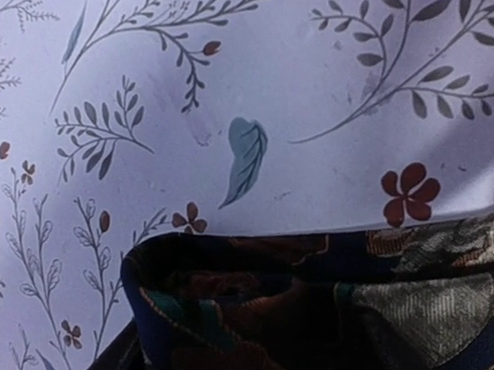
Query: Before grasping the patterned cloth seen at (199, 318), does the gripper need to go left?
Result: yep
